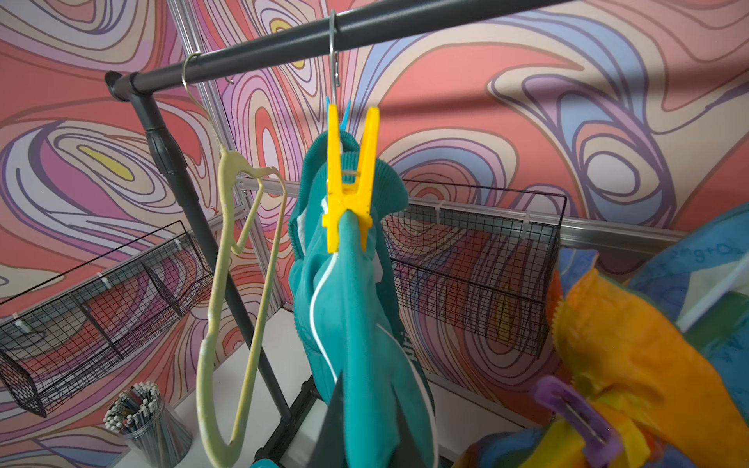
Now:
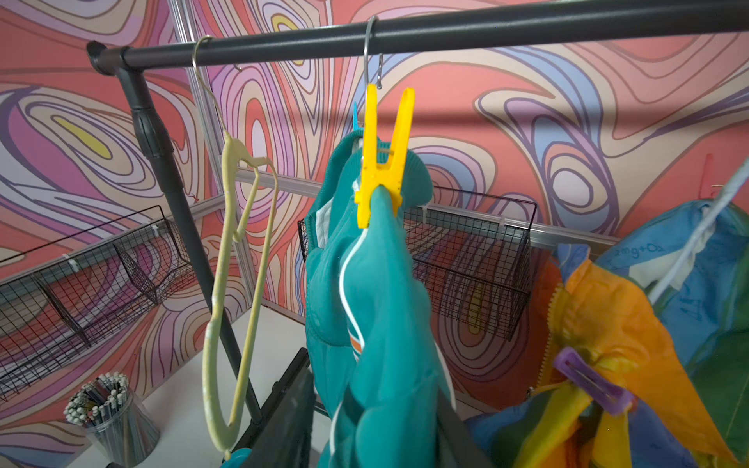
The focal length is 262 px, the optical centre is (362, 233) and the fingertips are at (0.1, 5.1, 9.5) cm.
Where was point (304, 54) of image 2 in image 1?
[280, 59]
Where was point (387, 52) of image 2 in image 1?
[364, 44]
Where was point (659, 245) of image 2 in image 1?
[734, 245]
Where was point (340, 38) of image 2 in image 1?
[309, 37]
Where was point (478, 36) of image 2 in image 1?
[455, 11]
